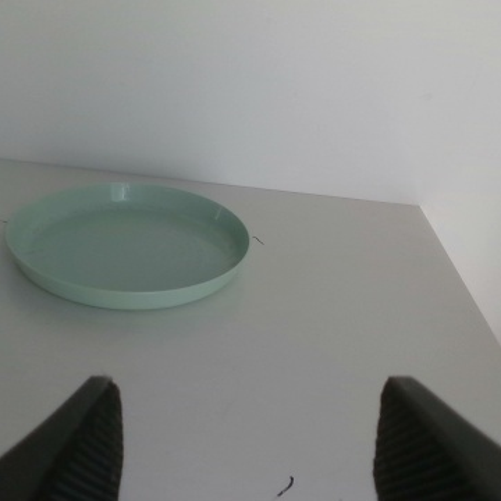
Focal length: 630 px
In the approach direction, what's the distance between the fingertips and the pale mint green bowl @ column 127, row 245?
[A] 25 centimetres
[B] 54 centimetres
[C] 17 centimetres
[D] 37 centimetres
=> D
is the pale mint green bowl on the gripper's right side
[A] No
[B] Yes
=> A
